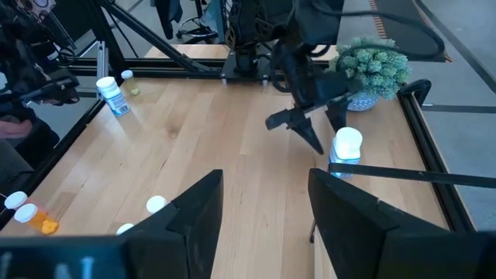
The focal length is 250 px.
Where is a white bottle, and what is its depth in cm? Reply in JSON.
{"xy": [109, 89], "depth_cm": 54.7}
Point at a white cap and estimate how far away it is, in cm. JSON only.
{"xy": [16, 200], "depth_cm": 38.0}
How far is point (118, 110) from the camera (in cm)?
58.0
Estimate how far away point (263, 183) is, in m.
0.440
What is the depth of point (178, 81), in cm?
67.3
